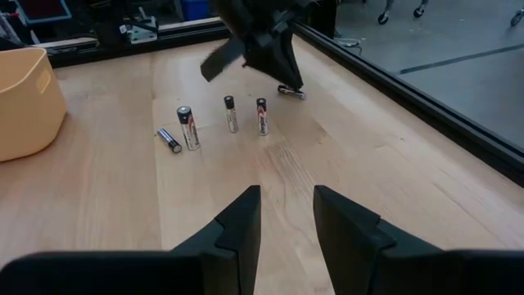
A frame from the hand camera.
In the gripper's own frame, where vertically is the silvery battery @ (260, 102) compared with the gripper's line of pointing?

In the tool frame, the up-or-down offset from the tool line to the silvery battery @ (260, 102) is 0.3 cm up.

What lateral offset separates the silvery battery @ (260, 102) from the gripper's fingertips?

The sideways correction needed to align the end effector with the silvery battery @ (260, 102) is 1.4 cm to the left.

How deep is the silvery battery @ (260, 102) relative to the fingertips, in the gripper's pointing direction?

The forward distance from the fingertips along the approach axis to the silvery battery @ (260, 102) is 17.8 cm.

